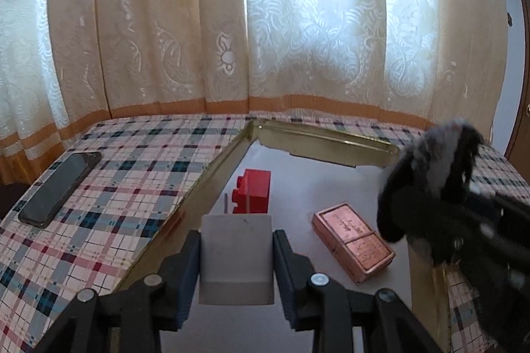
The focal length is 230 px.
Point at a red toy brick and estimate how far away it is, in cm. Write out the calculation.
Pixel: (253, 192)
Edges: (232, 190), (269, 193)
Size in pixels = sqrt((269 - 232)**2 + (193 - 190)**2) = 37 px
True size ~ 2.3 cm
Depth = focal length * true size / size in pixels = 230 * 2.3 / 37 = 14.3 cm
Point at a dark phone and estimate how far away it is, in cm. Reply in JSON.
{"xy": [60, 186], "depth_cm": 25.1}
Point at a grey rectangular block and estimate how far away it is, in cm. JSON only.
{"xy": [236, 255], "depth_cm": 10.5}
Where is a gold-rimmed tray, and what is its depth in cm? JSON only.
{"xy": [322, 139], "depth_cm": 27.3}
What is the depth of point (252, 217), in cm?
11.4
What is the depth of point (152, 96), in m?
0.43
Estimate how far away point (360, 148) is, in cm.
25.6
